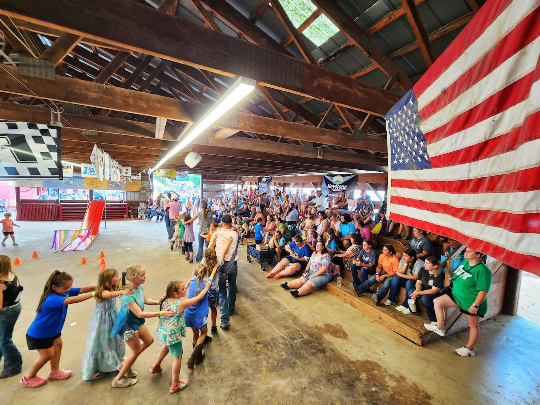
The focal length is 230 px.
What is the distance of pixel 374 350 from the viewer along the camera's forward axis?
11.9 feet

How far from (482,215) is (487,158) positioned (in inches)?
14.7

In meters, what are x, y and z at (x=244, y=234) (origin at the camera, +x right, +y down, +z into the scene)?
(-1.18, 1.51, 10.82)

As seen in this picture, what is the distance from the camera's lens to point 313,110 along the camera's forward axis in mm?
6540

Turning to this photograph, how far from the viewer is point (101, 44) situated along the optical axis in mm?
2311

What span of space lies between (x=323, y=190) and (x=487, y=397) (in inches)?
438

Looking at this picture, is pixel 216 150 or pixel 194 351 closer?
pixel 194 351

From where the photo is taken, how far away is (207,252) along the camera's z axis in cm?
336

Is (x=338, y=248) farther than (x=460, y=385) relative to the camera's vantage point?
Yes

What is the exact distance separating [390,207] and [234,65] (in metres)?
2.51

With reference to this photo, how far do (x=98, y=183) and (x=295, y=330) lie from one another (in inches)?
580

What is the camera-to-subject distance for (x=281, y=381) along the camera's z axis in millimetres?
2984

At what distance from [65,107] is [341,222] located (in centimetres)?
740

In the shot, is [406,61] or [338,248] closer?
[406,61]

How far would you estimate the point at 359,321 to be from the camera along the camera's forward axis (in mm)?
4447

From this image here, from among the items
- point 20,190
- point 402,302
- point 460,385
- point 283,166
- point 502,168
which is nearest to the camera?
point 502,168

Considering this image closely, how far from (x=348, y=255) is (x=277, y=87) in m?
4.53

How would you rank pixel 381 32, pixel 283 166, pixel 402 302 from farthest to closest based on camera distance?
pixel 283 166
pixel 402 302
pixel 381 32

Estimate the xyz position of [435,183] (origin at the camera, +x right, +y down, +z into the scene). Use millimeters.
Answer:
(1522, -173, 2067)

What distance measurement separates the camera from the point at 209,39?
2.37 metres

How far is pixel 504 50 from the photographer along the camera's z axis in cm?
137

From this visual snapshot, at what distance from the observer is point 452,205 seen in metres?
1.83

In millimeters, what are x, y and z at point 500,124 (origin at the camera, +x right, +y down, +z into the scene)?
(1436, -483, 1397)
